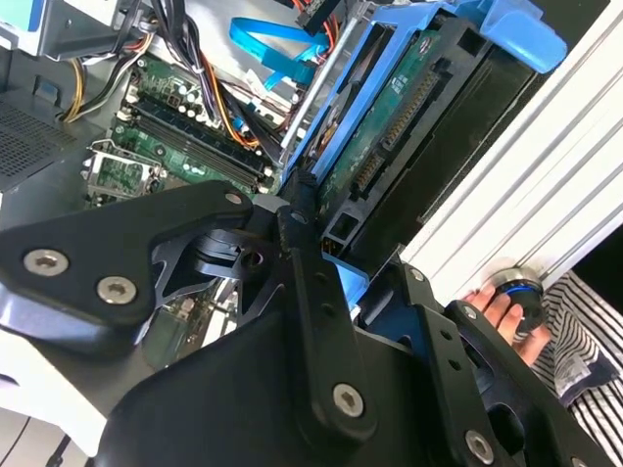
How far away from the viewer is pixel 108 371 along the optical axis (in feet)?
0.216

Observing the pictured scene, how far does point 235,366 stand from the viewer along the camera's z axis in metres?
0.070

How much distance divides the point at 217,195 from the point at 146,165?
1.074 ft

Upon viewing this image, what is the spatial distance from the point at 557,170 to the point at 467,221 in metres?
0.105

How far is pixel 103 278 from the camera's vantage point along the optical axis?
6.9 cm

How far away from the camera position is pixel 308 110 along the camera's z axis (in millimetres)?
244

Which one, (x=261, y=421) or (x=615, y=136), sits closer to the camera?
(x=261, y=421)

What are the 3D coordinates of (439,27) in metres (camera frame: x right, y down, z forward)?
(0.037, -0.059, 0.110)

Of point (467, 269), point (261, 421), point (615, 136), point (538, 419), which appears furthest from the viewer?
point (467, 269)

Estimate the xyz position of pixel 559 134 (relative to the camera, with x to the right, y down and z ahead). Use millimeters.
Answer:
(252, -101, 390)

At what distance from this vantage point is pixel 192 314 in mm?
473

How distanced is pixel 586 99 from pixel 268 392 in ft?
1.438

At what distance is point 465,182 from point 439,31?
341 millimetres

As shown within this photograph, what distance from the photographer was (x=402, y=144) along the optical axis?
0.367 ft

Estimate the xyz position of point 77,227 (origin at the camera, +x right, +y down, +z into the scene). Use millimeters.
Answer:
(-46, -1, 76)

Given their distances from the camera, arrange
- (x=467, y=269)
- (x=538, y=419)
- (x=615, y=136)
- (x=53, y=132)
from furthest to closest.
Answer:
(x=467, y=269) → (x=615, y=136) → (x=53, y=132) → (x=538, y=419)

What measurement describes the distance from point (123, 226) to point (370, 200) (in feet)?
0.229

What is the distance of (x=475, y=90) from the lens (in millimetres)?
101

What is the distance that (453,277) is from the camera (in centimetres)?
48.8

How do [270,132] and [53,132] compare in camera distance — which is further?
[53,132]

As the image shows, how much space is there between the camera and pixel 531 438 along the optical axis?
88 millimetres
